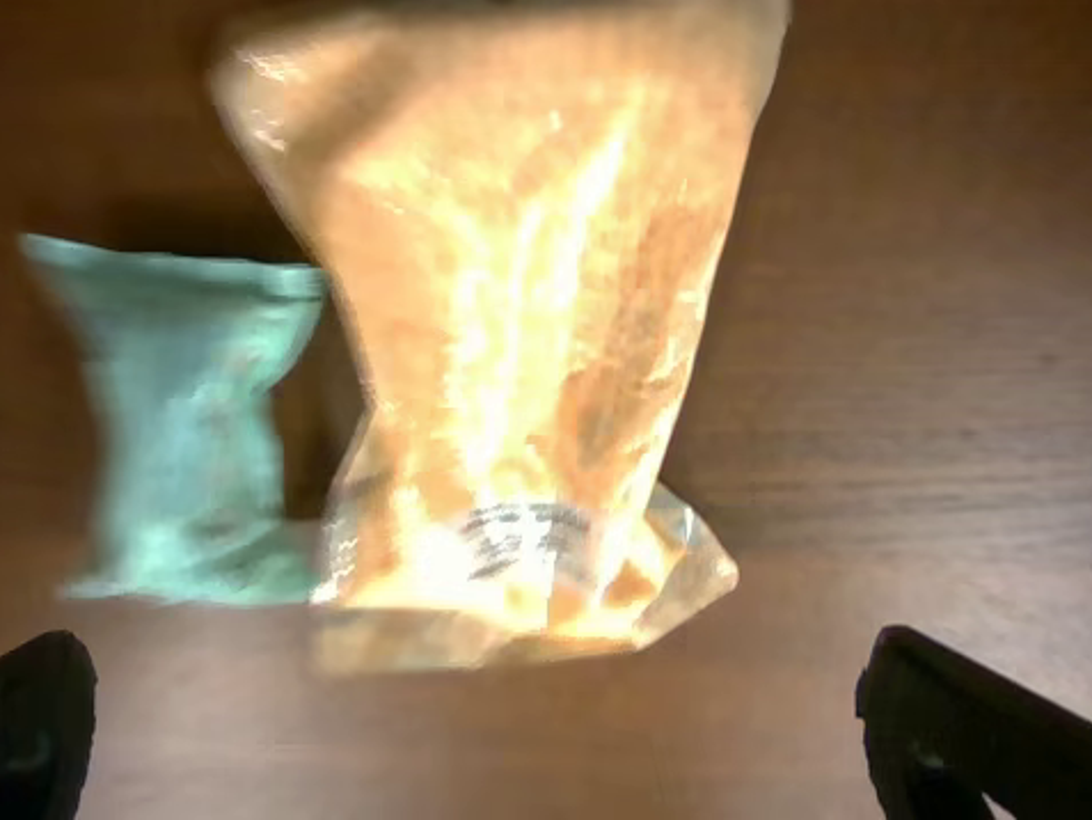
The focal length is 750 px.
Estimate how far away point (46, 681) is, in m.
0.085
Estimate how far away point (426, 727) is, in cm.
29.8
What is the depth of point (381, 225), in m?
0.207
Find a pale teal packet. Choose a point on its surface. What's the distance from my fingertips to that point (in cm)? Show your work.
Where the fingertips would meet: pixel (498, 673), depth: about 9.5 cm
Pale teal packet: pixel (191, 326), depth: about 22.1 cm
Ahead = object depth - fingertip depth = 22.1 - 9.5 = 12.6 cm
Right of the fingertips: about -9.3 cm
Down from the fingertips: about -5.9 cm
Total distance = sqrt(ahead^2 + right^2 + down^2) = sqrt(12.6^2 + (-9.3)^2 + (-5.9)^2) = 16.7 cm
